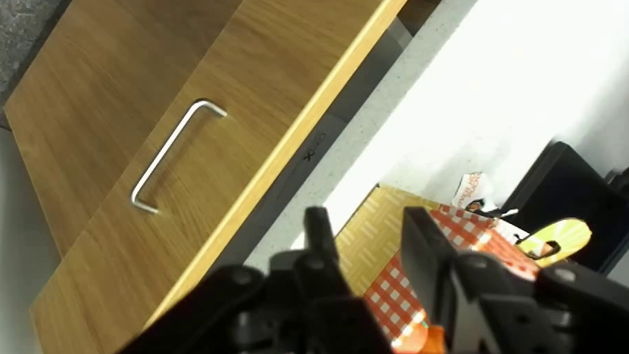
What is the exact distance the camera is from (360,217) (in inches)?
15.32

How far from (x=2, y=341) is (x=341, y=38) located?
1.609 feet

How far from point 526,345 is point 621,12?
50.3 centimetres

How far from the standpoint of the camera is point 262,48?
418 millimetres

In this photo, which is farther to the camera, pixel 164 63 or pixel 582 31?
pixel 164 63

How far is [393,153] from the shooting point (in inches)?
15.37

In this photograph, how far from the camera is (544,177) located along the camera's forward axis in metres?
0.533

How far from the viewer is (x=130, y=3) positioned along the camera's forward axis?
768 mm

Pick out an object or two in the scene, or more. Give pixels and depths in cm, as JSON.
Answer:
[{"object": "cupboard door", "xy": [117, 64], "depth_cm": 71.3}, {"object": "handle", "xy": [166, 147], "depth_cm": 40.0}]

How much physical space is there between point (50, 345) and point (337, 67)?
0.351 m

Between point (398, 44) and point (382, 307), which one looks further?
point (398, 44)

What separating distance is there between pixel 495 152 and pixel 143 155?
324 millimetres

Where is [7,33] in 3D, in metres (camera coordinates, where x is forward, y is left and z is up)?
(0.974, 0.618, 0.290)

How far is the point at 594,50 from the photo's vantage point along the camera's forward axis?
498 mm

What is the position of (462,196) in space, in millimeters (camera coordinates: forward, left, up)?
(481, -135, -18)

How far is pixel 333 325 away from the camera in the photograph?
97 mm

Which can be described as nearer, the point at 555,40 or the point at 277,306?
the point at 277,306

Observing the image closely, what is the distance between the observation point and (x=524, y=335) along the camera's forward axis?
9.6 cm
